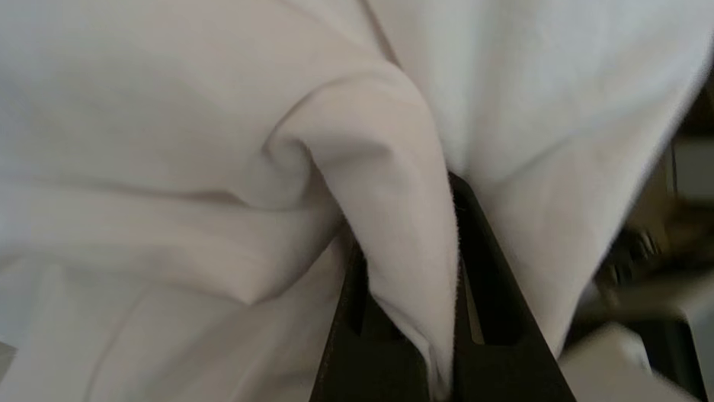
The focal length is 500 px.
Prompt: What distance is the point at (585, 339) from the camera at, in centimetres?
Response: 32.8 centimetres

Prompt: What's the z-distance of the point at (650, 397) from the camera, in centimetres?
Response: 27.3 centimetres

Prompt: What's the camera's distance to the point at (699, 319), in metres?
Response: 0.319 metres

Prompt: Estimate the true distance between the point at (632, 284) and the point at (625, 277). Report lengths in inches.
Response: 0.5 inches

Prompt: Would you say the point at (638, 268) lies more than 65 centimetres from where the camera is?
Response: no

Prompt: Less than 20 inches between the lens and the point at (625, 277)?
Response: yes

